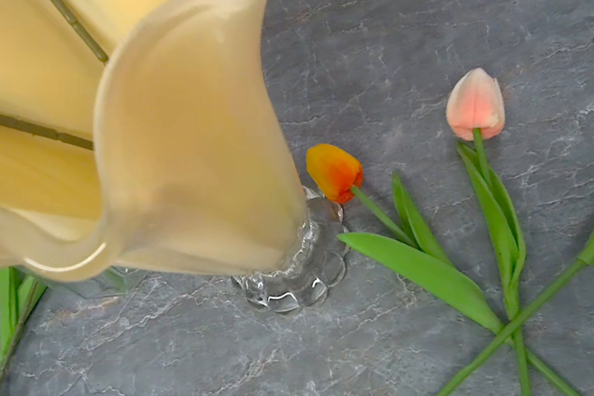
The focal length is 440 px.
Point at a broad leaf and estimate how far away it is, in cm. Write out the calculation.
Pixel: (435, 275)
Edges: (362, 233), (492, 311)
Span in the image = sqrt((492 - 362)^2 + (311 - 233)^2) = 152 px
Actual span ≈ 8.7 cm
Distance from the camera = focal length * actual span / span in the image = 440 * 8.7 / 152 = 25.2 cm
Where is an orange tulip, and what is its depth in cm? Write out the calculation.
Pixel: (335, 169)
Edges: (306, 155), (353, 185)
Span in the image = sqrt((353 - 306)^2 + (185 - 155)^2) = 56 px
Actual span ≈ 3.9 cm
Distance from the camera = focal length * actual span / span in the image = 440 * 3.9 / 56 = 30.6 cm
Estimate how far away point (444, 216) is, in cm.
29.4
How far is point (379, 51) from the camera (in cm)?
35.5
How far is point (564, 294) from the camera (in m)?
0.256
